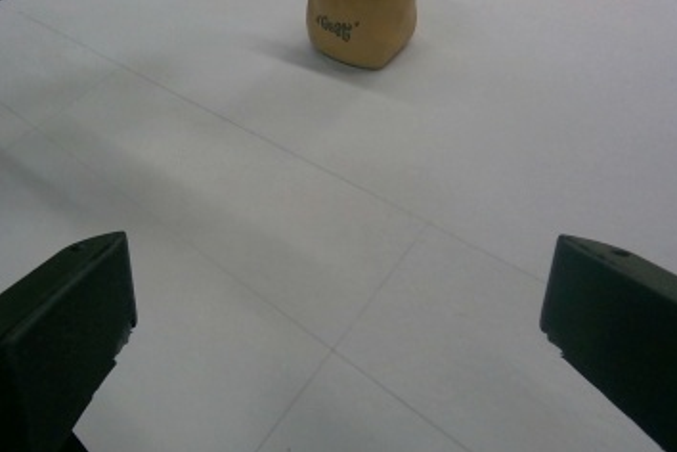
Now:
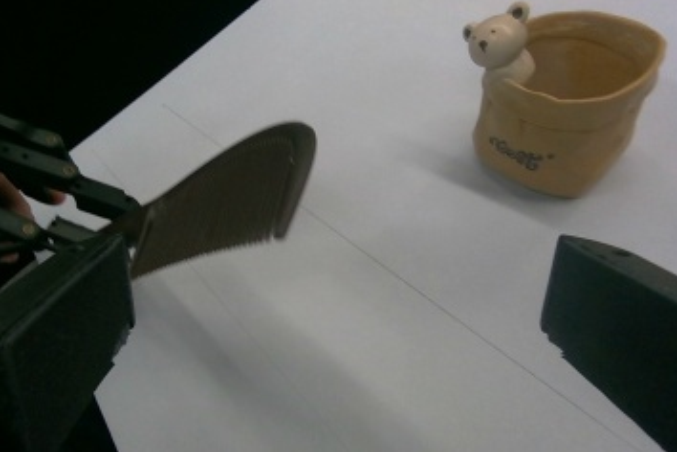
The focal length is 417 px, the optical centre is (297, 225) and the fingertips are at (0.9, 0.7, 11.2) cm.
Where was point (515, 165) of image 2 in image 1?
[335, 39]
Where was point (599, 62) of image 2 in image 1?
out of view
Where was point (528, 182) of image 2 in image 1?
[347, 58]
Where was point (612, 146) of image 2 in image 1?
[399, 16]
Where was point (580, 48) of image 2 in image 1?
out of view
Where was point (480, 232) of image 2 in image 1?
[311, 95]
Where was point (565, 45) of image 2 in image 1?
out of view
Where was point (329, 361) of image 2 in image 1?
[182, 189]
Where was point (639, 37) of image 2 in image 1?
out of view
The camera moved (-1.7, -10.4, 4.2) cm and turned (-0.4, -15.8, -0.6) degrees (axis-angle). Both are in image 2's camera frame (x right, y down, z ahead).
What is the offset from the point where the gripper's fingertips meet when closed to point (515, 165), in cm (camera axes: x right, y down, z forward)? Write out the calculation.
In image 1: (335, 39)
Lens distortion: small
With the camera's turn undone = (335, 39) rotated by (0.4, 15.8, 0.6) degrees = (460, 24)
Shift in y = 24 − 165 = -141 px
Pixels from centre = 24 − 225 = -201 px
Depth = (focal length × move down − pixels from centre × move ahead) ÷ shift = (417 × (-10.4) − (-201) × 4.2) ÷ (-141) = (-4336.8 − (-844.2)) ÷ (-141) = -3492.6 ÷ (-141) = 24.8 cm
Right of the camera = (x − centre x) × depth ÷ focal length = (515 − 297) × 24.8 ÷ 417 = 13.0 cm
Down from the camera = (y − centre y) × depth ÷ focal length = (165 − 225) × 24.8 ÷ 417 = -3.6 cm
Offset = (right, down, depth) − fingertips = (13.0, -3.6, 24.8) − (0.9, 0.7, 11.2) = (12.1, -4.3, 13.6) cm
Between the fingers? no
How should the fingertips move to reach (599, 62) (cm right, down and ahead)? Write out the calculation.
In image 1: out of view, so can't triangulate
Depth by eye ≈ 23.1 cm
Right of the camera ≈ 16.9 cm
Down from the camera ≈ -9.1 cm
Offset = (right, down, depth) − fingertips = (16.9, -9.1, 23.1) − (0.9, 0.7, 11.2) = (16.0, -9.8, 11.9) cm
Between the fingers? no
